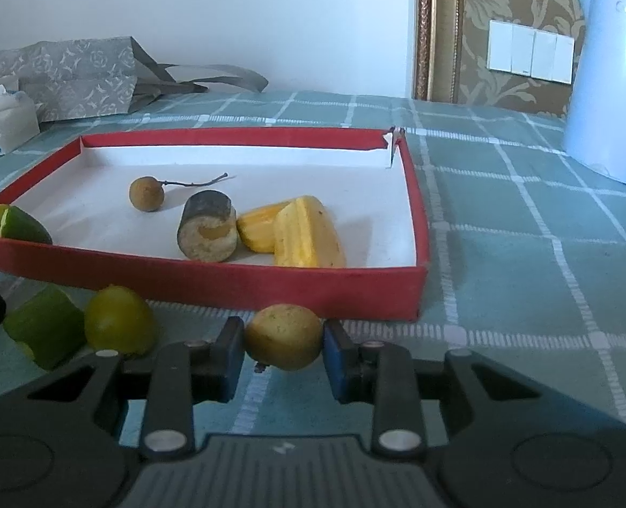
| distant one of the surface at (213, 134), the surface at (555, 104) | The surface at (555, 104). |
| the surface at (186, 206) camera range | 23 cm. |
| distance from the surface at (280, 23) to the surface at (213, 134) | 48 cm. |
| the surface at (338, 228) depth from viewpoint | 27 cm. |
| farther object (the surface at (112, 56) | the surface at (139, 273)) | The surface at (112, 56). |
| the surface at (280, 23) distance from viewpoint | 68 cm. |
